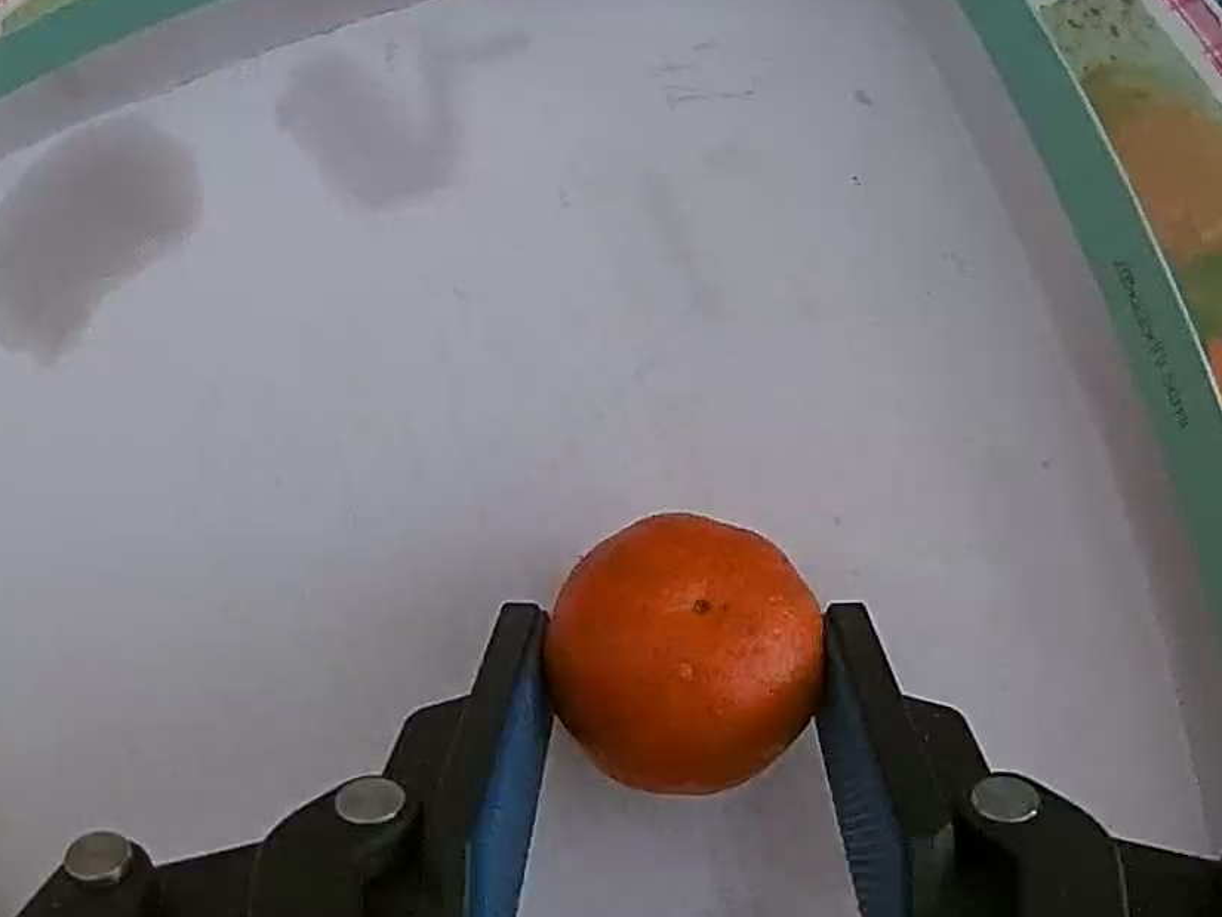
Along the viewing direction, how far away is the orange mandarin located at 686,652 in cm? Just the number.

10.0

How wide is the orange mandarin located at 686,652, for grasping purposes in cm? Just the number.

3.5

